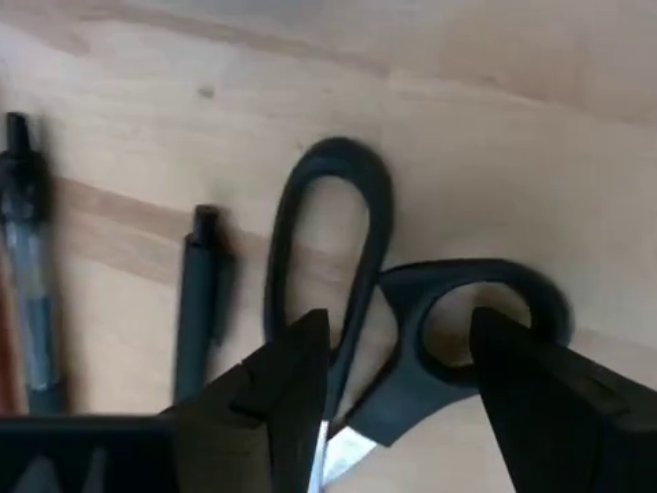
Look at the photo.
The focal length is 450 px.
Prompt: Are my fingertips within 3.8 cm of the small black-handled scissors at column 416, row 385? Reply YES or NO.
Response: YES

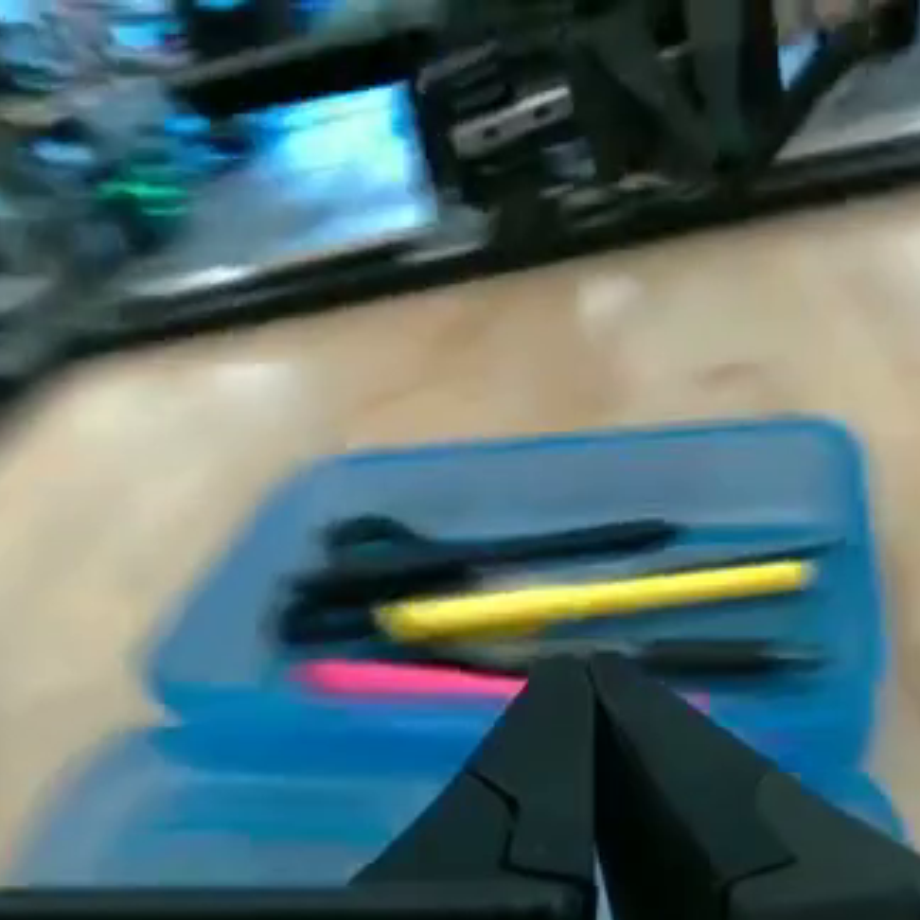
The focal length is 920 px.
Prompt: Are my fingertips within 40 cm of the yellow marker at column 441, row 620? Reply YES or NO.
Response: YES

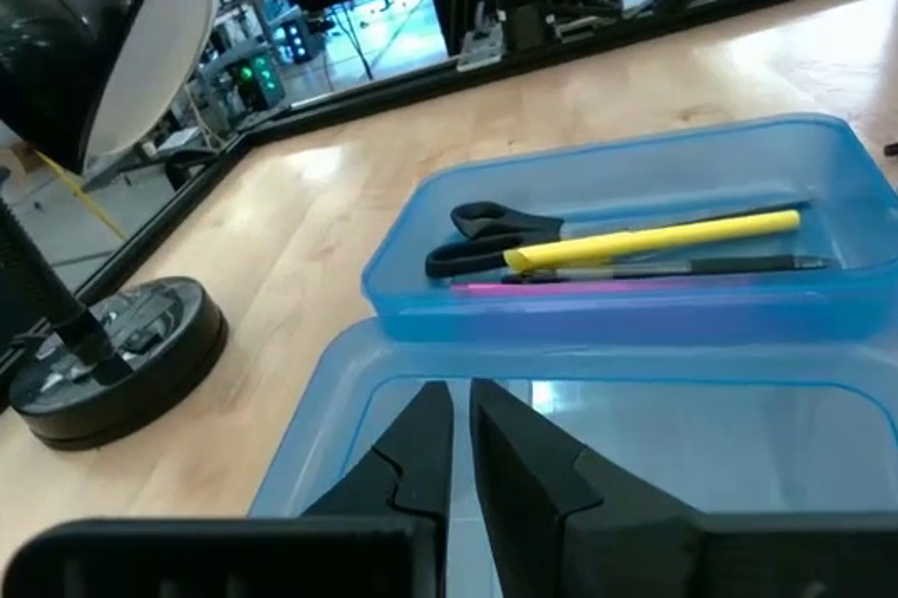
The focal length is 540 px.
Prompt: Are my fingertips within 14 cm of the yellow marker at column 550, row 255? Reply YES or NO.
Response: NO

